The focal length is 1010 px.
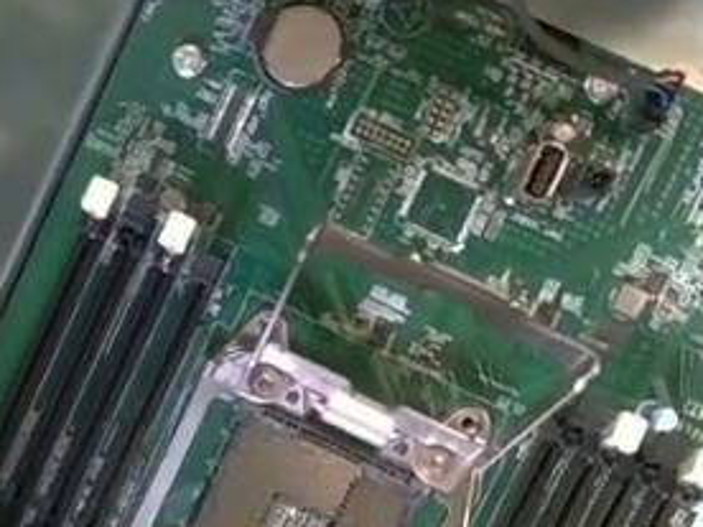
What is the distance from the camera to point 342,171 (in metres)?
0.255

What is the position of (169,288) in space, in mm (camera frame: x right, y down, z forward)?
(-45, 6, 246)

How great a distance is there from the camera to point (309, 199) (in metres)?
0.254

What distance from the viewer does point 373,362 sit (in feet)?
0.834

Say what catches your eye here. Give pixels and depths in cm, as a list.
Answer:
- cpu cover (347, 408): 24.2 cm
- green board (694, 268): 26.1 cm

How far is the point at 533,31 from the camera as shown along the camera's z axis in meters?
0.231

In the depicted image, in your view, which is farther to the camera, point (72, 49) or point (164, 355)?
point (164, 355)

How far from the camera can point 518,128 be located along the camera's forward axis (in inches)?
10.17

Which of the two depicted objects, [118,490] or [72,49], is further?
[118,490]

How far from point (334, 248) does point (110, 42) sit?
0.246 ft

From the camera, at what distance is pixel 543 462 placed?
25.2 cm

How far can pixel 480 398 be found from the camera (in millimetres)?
256

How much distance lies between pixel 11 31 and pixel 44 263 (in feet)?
0.272

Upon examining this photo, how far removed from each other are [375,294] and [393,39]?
63 mm

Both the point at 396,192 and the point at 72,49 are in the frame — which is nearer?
the point at 72,49

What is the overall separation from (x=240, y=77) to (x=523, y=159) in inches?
2.84

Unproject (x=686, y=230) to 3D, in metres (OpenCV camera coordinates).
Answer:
(0.080, -0.007, 0.261)

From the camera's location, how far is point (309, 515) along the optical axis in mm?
246
